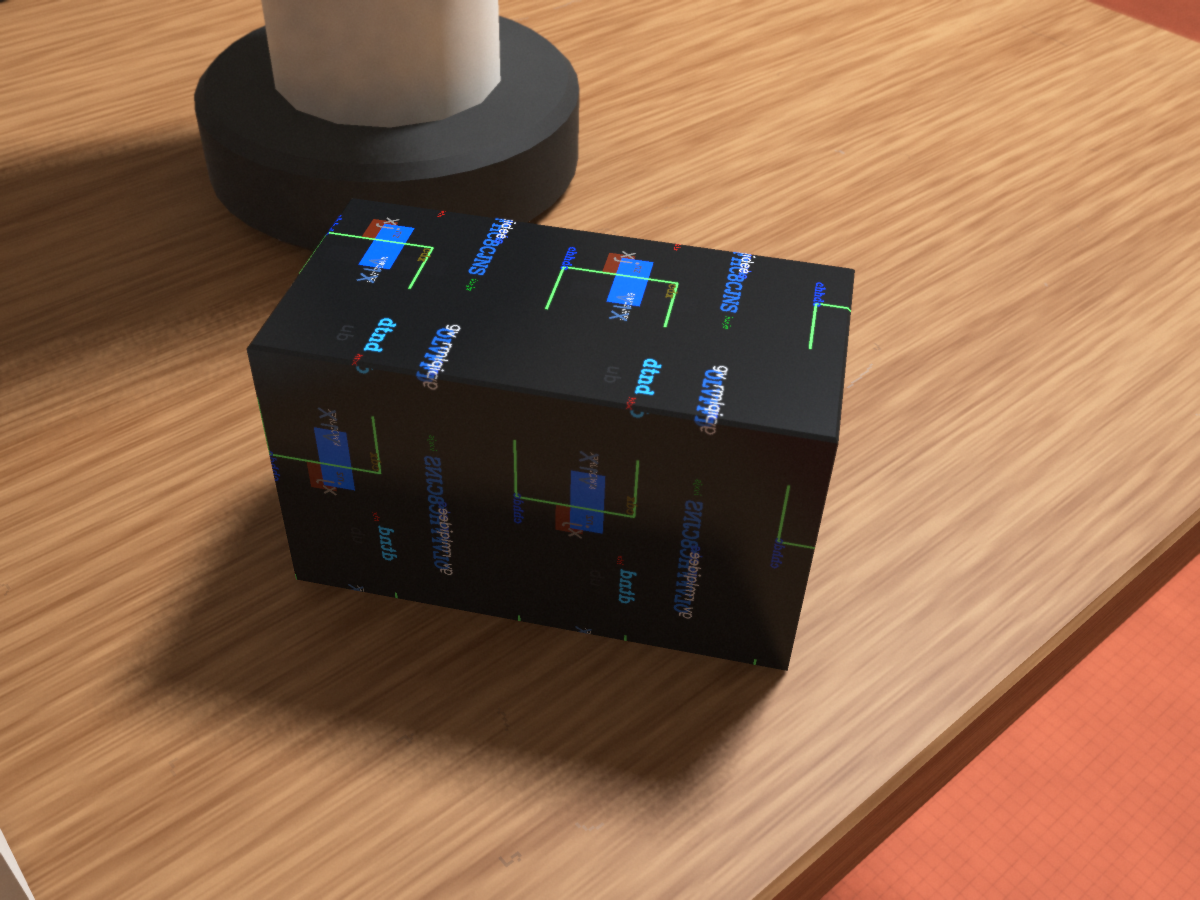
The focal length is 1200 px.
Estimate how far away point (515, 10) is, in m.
0.545
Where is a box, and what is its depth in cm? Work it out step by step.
Pixel: (557, 425)
Edges: (250, 364), (831, 472)
Size in the image = √((831 − 250)² + (472 − 364)²) = 591 px
Real size ≈ 12.0 cm
Distance from the camera = focal length × real size ÷ size in the image = 1200 × 12.0 ÷ 591 = 24.4 cm
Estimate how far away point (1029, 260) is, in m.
0.407
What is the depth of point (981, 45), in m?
0.532
